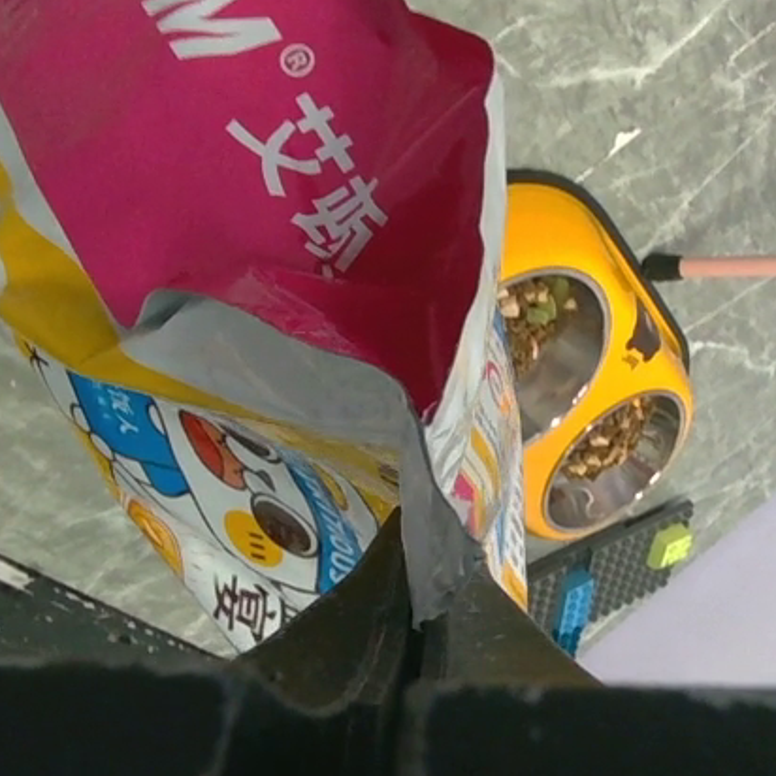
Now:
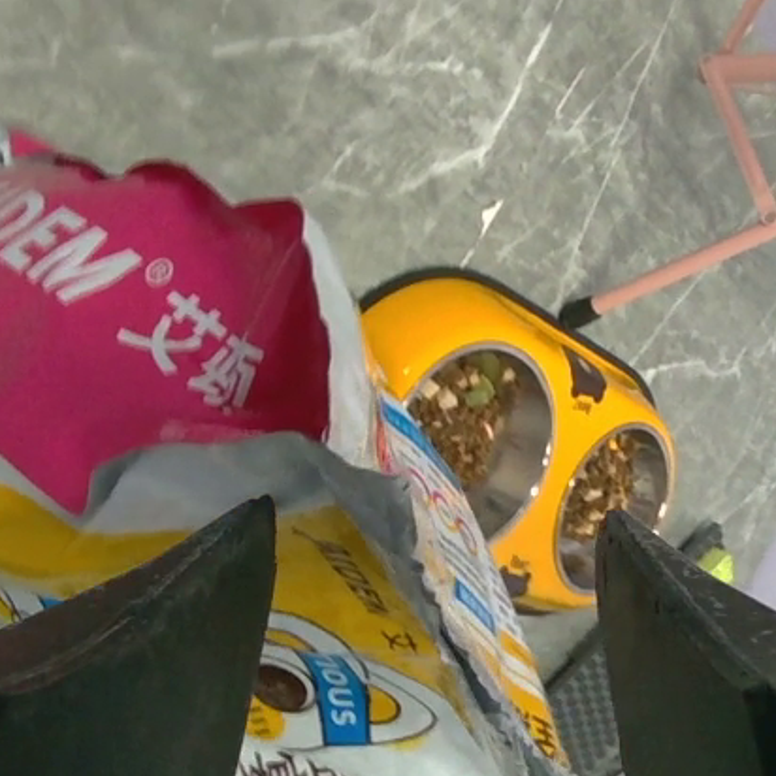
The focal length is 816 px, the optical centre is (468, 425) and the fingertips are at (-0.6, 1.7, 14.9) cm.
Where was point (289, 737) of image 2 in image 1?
[282, 571]
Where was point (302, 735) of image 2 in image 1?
[296, 575]
